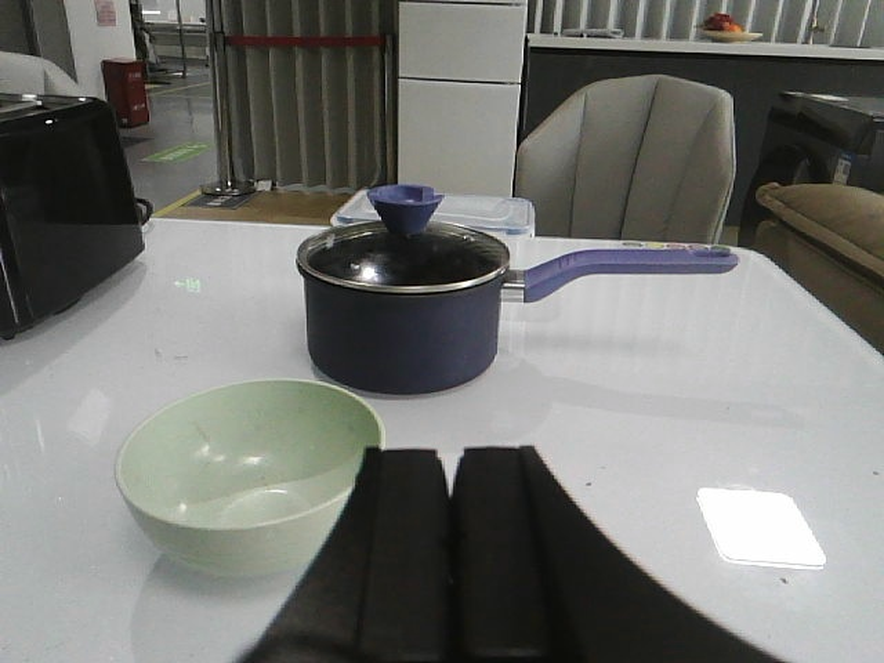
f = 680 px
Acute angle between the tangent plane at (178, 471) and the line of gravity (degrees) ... 12°
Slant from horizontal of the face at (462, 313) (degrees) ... 89°
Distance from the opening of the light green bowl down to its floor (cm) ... 5.4 cm
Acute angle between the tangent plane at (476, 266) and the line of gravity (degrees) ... 82°
